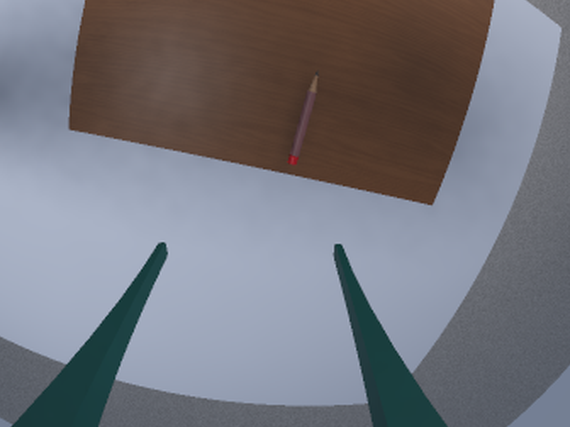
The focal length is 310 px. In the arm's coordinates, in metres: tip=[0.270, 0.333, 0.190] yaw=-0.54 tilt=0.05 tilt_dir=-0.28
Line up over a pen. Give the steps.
Pen: at (302, 122)
Where the gripper would land: (254, 124)
Error right in the image ≈ 0.050 m
Error up in the image ≈ 0.003 m
Image right, in the arm's axes = (cos(yaw), sin(yaw)) = (cos(-0.54), sin(-0.54)) = (0.858, -0.514)
Image up, in the arm's axes = (-sin(yaw), cos(yaw)) = (0.514, 0.858)
Move = error right · image right + error up · image up = 0.050 · (0.858, -0.514) + 0.003 · (0.514, 0.858) = (0.044, -0.023) m
Target = tip + move = (0.270, 0.333) + (0.044, -0.023) = (0.314, 0.310) m
Distance to move = √(0.044² + (-0.023)²) = 0.050 m
Lined up to begin with (within 0.02 m)? 0.050 ≥ 0.02, so no
